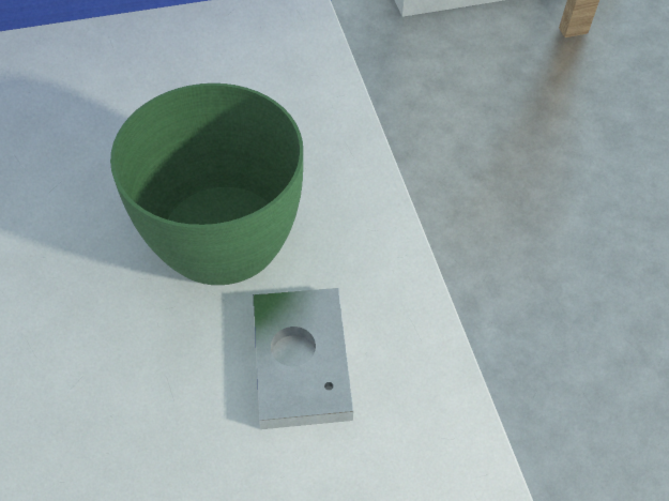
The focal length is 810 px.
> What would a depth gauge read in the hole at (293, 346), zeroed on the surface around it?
1.7 cm.
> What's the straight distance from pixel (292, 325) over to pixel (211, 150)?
20.5 cm.
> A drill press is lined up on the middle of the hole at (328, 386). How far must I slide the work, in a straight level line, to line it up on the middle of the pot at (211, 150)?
20.3 cm.
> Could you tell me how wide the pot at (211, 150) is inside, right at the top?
15.9 cm.
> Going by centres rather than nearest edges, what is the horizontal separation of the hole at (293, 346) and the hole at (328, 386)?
5.0 cm.
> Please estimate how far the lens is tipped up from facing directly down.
34°.
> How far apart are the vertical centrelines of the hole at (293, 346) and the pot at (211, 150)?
15.4 cm.
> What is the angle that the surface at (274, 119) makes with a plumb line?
2°.
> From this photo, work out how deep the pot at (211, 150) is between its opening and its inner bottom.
12.3 cm.
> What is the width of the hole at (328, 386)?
0.8 cm.
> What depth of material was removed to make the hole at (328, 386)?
0.8 cm.
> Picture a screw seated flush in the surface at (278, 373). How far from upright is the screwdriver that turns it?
0°.
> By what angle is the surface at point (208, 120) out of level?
84°.
